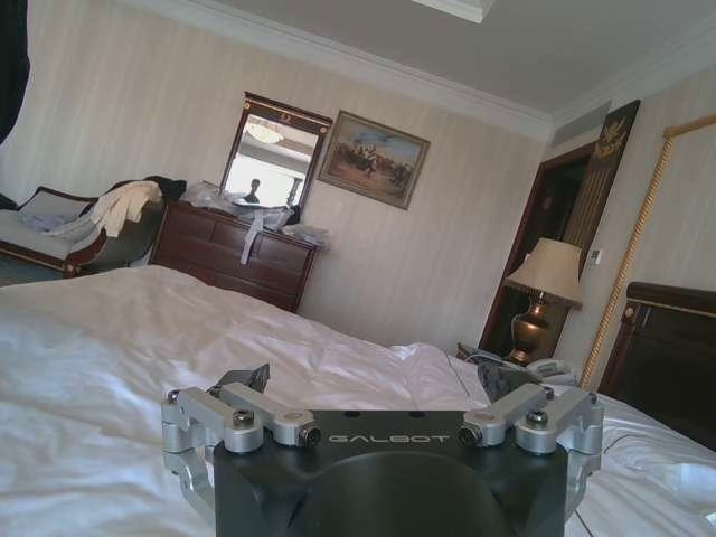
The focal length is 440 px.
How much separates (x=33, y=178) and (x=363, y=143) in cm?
281.4

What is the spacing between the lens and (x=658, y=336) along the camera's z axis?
5.880 ft

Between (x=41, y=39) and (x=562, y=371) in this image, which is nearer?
(x=562, y=371)

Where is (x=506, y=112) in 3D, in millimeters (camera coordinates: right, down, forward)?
(1316, -1364, 3740)

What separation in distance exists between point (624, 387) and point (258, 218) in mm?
2467

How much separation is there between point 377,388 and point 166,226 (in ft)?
8.55

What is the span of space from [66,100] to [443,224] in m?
3.35

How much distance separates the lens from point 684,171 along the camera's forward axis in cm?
202.1

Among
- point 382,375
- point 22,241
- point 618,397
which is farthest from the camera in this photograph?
point 22,241

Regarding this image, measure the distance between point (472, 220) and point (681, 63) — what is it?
5.871 feet

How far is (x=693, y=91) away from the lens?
83.95 inches

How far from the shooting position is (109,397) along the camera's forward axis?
683mm

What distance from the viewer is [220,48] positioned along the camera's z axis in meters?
3.66

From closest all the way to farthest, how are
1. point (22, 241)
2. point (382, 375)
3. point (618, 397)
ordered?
point (382, 375) < point (618, 397) < point (22, 241)

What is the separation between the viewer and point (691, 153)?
2009 millimetres

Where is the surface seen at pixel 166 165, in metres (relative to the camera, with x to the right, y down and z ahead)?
(-1.582, -0.901, 3.696)

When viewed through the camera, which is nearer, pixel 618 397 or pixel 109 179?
pixel 618 397

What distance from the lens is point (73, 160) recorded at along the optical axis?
3.67 meters

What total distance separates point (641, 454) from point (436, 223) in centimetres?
272.8

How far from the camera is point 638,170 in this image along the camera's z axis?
2.37 meters

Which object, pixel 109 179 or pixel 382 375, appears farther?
pixel 109 179

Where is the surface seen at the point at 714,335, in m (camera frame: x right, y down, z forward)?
(1.290, 0.229, 1.548)

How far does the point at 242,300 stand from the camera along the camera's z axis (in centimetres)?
172.4
